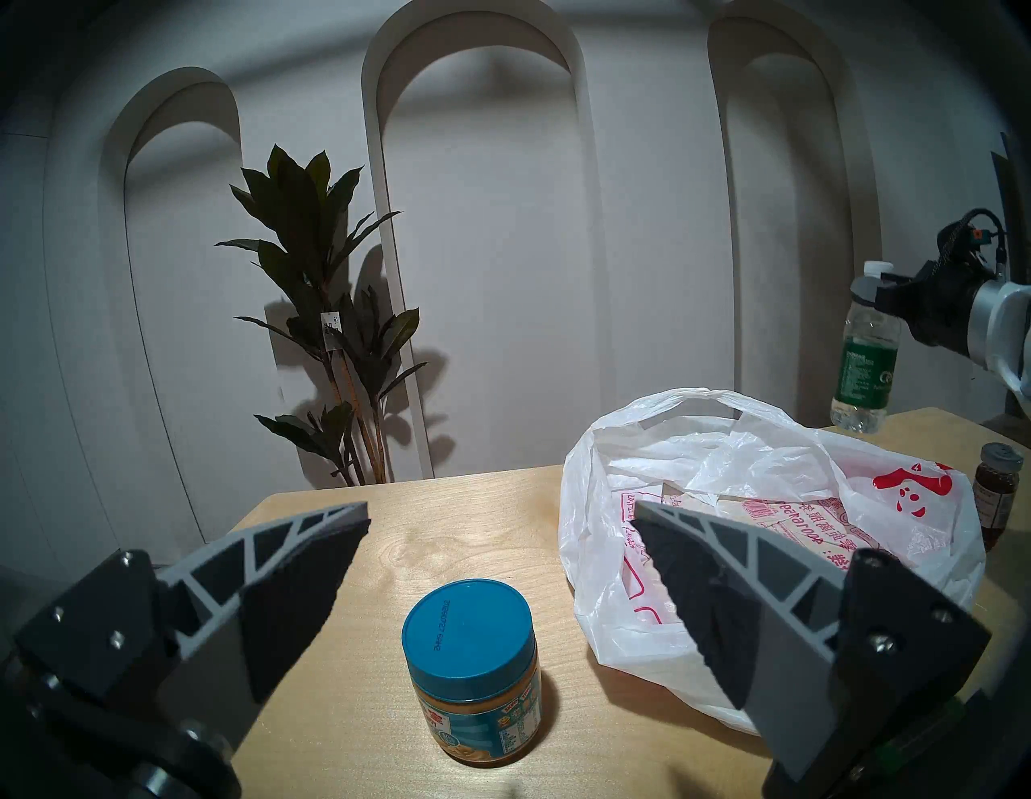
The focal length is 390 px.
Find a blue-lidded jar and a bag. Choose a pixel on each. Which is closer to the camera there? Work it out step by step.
Blue-lidded jar: pixel (467, 636), depth ≈ 20.1 cm
Bag: pixel (624, 642), depth ≈ 22.6 cm
Compare the depths: 20.1 < 22.6
Closer: blue-lidded jar
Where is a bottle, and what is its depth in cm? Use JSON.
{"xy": [871, 331], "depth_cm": 33.2}
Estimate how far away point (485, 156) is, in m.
1.48
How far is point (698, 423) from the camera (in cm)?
49.6
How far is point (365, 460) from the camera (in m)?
1.51
